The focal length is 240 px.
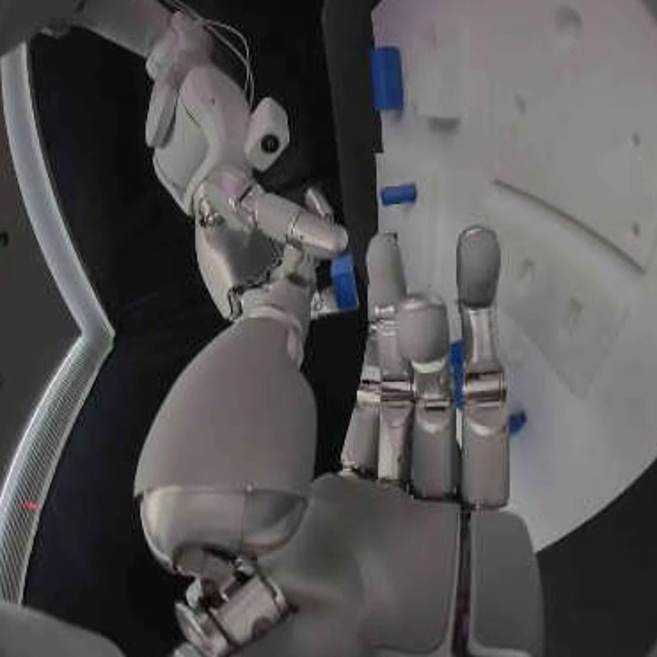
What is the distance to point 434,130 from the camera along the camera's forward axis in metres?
0.178

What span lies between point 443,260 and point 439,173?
6.6 centimetres

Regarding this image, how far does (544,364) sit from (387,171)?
0.254 metres

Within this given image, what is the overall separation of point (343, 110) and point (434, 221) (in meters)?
0.383

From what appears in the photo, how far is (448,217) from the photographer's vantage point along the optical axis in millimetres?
188

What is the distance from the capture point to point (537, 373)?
0.119m

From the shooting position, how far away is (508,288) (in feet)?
0.426

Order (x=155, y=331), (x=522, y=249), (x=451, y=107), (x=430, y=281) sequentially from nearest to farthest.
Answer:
(x=522, y=249) → (x=451, y=107) → (x=430, y=281) → (x=155, y=331)

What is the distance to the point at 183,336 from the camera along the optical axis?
1149 millimetres

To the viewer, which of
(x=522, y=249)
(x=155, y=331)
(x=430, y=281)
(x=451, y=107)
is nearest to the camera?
(x=522, y=249)

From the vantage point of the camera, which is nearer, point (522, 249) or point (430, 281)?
point (522, 249)

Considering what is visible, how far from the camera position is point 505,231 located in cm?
12.6

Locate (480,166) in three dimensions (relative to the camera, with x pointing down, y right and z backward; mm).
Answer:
(-94, 108, -137)

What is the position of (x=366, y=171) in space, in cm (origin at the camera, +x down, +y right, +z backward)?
(-22.9, 6.8, -40.1)

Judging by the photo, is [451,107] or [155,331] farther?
[155,331]

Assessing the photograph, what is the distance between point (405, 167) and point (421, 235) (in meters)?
0.068

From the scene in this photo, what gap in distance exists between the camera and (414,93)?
0.553 feet

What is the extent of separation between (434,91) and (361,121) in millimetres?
273

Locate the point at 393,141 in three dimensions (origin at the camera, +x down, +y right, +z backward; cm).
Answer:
(-18.8, 8.0, -26.0)

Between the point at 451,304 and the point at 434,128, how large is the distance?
0.133 m

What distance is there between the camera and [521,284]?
0.389 feet

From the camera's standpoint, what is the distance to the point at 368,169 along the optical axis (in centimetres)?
39.0
